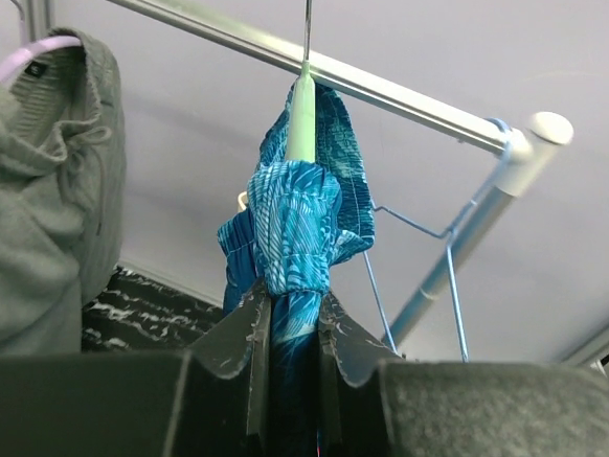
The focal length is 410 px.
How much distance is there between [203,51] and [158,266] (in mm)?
426

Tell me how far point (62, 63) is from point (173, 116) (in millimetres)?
225

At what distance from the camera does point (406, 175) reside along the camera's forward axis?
0.620 m

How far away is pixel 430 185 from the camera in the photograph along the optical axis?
619 millimetres

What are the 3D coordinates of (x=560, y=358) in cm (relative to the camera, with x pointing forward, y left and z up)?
(75.9, -48.2, -24.4)

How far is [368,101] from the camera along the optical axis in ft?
1.002

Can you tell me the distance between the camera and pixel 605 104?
1.647ft

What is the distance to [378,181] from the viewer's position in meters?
0.635

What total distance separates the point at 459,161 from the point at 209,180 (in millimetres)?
401

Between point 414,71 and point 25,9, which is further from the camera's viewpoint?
point 25,9

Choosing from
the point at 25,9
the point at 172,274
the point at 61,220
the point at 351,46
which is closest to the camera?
the point at 61,220

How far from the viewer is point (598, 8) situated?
0.450m

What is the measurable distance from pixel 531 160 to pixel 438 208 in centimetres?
33.6

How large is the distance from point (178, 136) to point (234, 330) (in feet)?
2.060

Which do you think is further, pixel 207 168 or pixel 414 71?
pixel 207 168

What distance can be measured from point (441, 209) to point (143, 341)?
535mm

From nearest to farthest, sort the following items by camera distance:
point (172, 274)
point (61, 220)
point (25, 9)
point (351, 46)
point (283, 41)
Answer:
point (283, 41)
point (61, 220)
point (351, 46)
point (25, 9)
point (172, 274)

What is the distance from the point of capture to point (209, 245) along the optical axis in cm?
77.6

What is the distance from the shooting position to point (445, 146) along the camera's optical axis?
0.581m

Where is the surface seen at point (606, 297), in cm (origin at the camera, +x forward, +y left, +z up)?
(66.3, -49.6, -11.4)

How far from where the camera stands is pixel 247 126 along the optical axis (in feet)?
2.062

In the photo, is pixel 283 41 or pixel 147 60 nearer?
pixel 283 41

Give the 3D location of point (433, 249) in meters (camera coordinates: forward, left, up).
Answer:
(0.684, -0.217, -0.035)
